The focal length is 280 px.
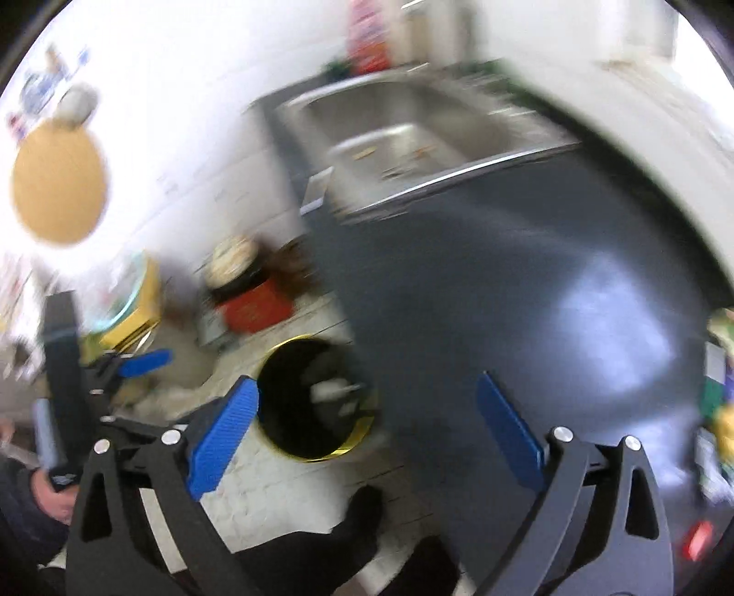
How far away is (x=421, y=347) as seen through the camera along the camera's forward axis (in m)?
0.227

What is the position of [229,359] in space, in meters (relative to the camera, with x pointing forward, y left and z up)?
(1.094, 0.601, -0.254)

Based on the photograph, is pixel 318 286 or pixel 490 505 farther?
pixel 318 286

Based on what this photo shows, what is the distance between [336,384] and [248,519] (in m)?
0.736

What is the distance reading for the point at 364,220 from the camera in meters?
0.302

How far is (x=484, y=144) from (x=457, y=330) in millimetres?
424

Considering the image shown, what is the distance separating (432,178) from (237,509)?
1226mm

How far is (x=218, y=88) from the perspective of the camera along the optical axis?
1.816 feet

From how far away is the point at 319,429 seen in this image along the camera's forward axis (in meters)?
0.644

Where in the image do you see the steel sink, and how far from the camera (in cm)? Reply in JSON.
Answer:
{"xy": [413, 124], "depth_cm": 62.8}

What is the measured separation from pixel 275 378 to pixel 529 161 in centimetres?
62.4

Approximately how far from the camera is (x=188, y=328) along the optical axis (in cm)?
95.9

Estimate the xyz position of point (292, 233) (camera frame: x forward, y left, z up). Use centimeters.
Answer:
(113.4, 31.9, 28.1)

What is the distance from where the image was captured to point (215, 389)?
103.6cm

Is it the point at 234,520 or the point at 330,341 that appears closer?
the point at 330,341

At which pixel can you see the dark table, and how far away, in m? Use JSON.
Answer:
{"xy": [528, 298], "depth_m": 0.230}

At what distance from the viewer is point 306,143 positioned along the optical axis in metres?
0.403

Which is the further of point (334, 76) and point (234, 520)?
point (234, 520)

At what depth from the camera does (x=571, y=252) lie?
0.243 metres
